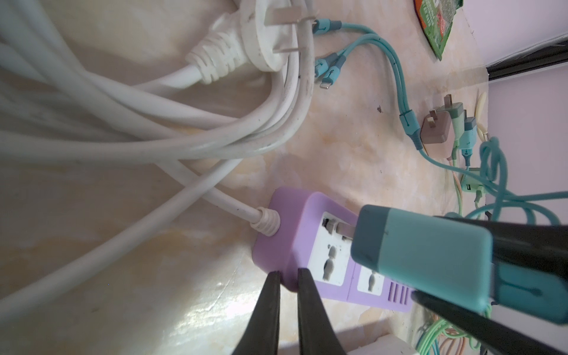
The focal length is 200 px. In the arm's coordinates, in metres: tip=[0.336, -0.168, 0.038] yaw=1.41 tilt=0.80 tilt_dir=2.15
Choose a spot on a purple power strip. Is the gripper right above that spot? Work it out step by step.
Purple power strip: pixel (295, 243)
Going straight down, the gripper lands at: (263, 268)
Gap right in the image ≈ 0.004 m
Gap up in the image ≈ 0.017 m
Image right, in the arm's axes = (cos(yaw), sin(yaw)) = (cos(1.41), sin(1.41)) = (0.160, 0.987)
Image up, in the arm's axes = (-sin(yaw), cos(yaw)) = (-0.987, 0.160)
Move = gap right * image right + gap up * image up = 0.004 * (0.160, 0.987) + 0.017 * (-0.987, 0.160) = (-0.016, 0.007) m
New position = tip + move = (0.336, -0.168) + (-0.016, 0.007) = (0.320, -0.161) m
Length of the move = sqrt((-0.016)^2 + 0.007^2) = 0.017 m
Lined up (within 0.02 m)? 0.017 < 0.02, so yes
